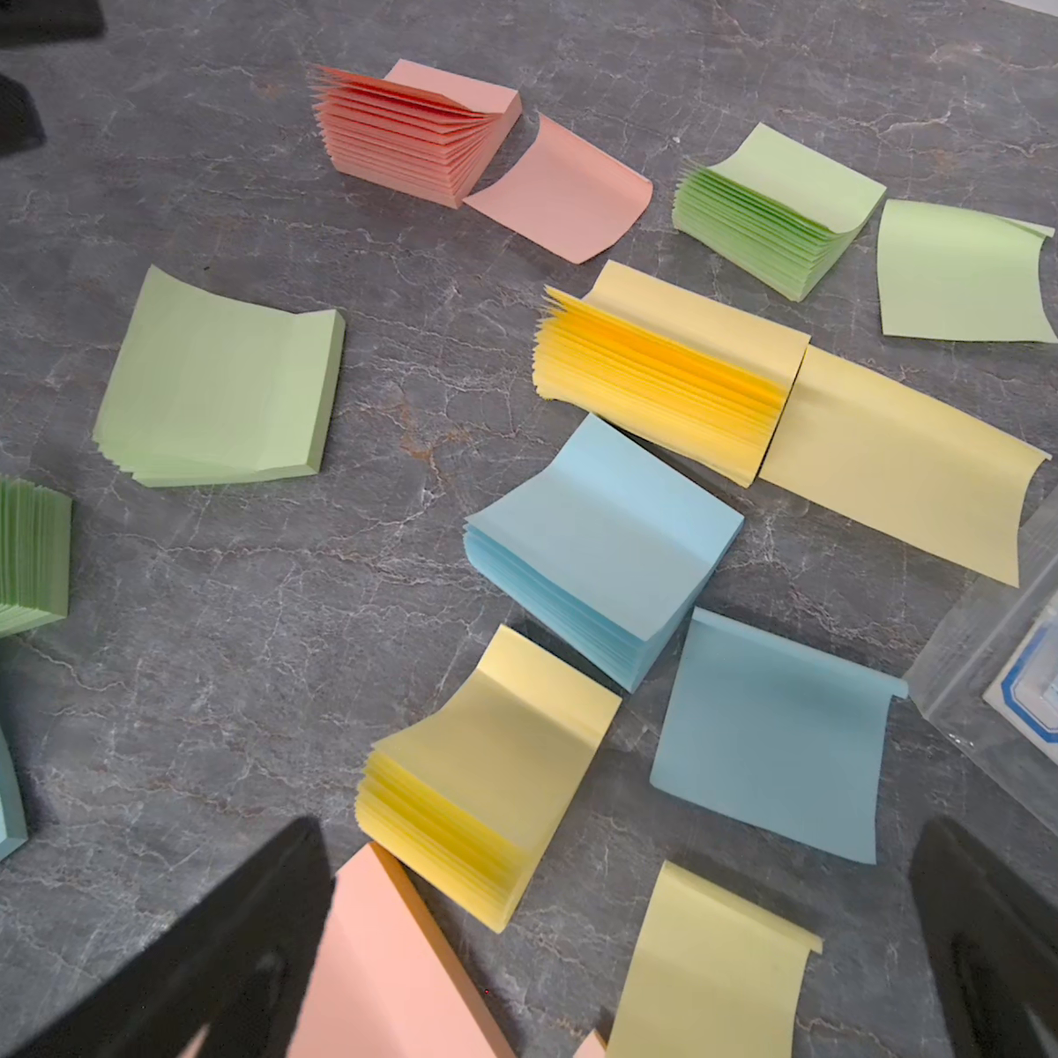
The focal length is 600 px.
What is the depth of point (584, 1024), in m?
0.190
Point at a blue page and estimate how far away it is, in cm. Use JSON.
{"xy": [772, 733], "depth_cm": 21.5}
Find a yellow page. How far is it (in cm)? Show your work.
Pixel: (719, 972)
Opposite edges: (631, 959), (794, 1021)
Apparent size = sqrt((794 - 631)^2 + (1021 - 959)^2) = 174 px
True size: about 5.3 cm
Distance = focal length * true size / apparent size = 600 * 5.3 / 174 = 18.3 cm
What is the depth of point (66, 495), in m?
0.262
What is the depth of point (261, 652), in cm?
23.9
